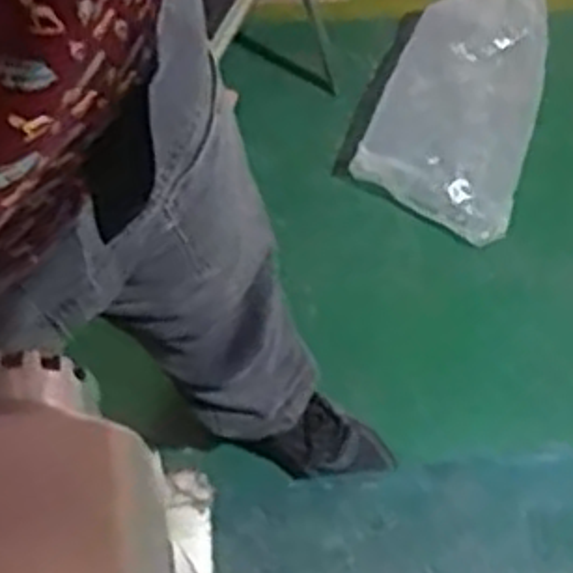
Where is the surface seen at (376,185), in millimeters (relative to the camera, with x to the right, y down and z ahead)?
(133, -149, 1622)

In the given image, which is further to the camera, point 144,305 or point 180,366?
point 180,366

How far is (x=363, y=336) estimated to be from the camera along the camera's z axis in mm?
1533

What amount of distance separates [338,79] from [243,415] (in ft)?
2.163

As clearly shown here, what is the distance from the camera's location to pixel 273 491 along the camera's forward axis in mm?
680

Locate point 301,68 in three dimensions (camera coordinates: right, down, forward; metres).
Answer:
(0.024, -0.334, 1.692)

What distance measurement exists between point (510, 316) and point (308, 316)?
0.957 ft

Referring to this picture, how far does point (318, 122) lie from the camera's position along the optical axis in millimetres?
1680

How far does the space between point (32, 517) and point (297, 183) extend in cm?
120.3

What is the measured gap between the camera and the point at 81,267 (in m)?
0.691

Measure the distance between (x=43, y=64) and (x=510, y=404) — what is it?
1.115 m

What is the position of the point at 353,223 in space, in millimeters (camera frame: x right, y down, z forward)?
(100, -94, 1620)

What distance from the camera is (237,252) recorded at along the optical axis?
92.7cm

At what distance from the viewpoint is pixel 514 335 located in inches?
56.60

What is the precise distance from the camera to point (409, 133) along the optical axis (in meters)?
1.592

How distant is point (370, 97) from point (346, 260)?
0.260 meters

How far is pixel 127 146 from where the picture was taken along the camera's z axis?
528 millimetres

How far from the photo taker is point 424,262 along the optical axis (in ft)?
5.109

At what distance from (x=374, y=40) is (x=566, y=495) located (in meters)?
1.205
